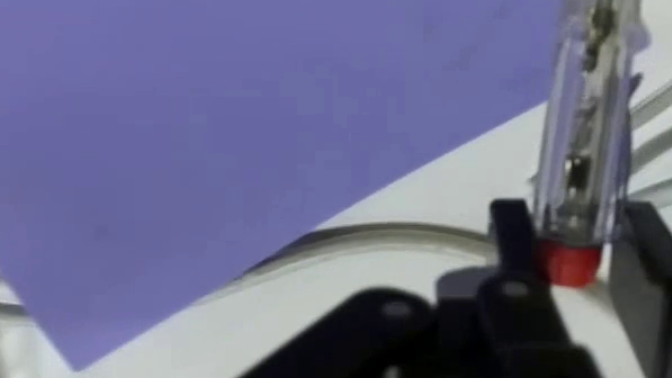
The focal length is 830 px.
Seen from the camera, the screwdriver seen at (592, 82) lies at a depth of 0.159 m.
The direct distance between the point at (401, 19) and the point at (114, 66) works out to 0.102 m.
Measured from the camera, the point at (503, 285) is 0.126 m away.
